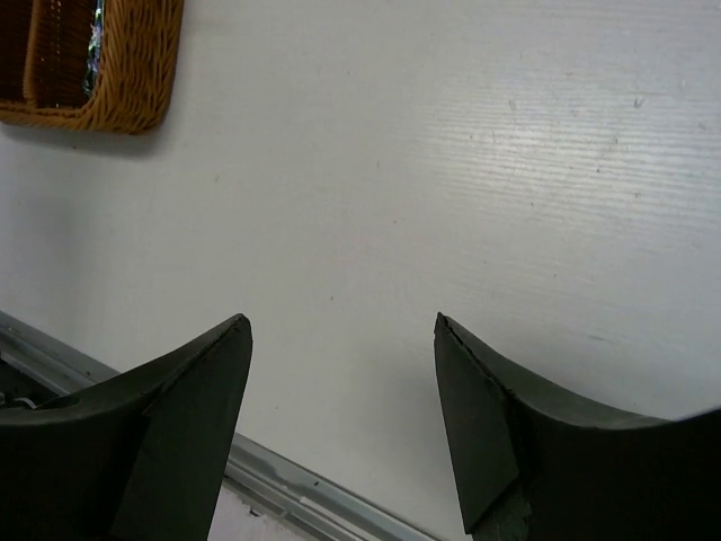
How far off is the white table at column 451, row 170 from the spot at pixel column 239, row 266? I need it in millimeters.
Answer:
183 mm
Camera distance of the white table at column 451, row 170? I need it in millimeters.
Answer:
277 mm
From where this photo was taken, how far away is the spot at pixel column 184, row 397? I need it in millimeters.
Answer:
93 mm
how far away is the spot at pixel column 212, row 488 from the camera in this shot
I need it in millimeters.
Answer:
113 mm
